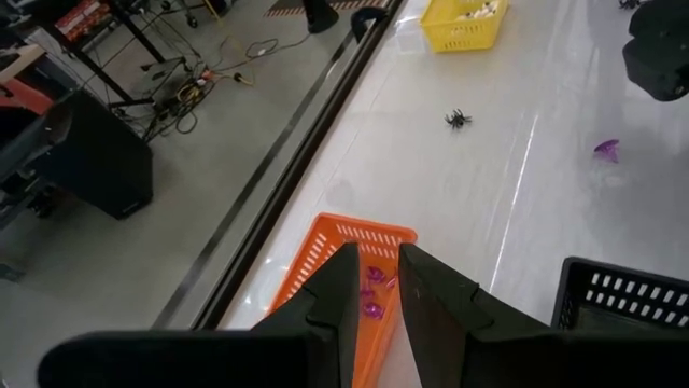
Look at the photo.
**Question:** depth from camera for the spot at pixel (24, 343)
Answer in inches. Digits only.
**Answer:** 74.5

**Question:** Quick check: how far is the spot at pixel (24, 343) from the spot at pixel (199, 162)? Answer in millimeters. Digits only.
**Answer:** 1360

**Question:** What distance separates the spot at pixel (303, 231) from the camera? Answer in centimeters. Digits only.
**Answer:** 44.4

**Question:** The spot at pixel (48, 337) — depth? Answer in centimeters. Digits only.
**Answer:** 184.0

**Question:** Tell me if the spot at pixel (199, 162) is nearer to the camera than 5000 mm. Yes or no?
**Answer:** Yes

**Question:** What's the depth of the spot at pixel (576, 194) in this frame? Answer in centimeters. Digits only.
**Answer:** 33.8

